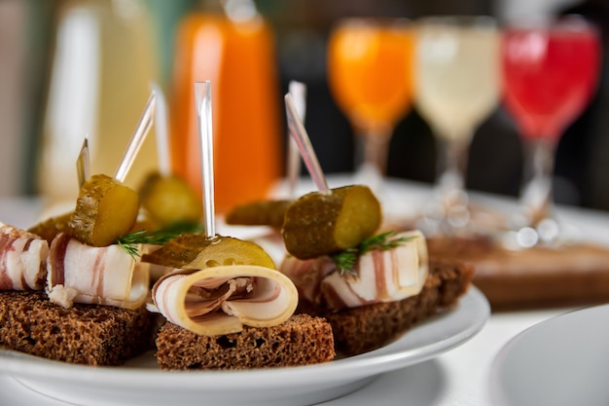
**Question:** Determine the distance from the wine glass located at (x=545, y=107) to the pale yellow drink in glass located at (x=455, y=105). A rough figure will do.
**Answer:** Approximately 3 inches.

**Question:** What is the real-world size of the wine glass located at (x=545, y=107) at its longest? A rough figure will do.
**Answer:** Approximately 5 inches.

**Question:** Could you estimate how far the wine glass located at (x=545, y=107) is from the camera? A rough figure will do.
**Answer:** Approximately 31 inches.

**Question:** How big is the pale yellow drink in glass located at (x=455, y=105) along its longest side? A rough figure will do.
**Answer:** Approximately 6 inches.

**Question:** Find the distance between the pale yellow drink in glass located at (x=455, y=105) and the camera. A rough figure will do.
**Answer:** Approximately 34 inches.

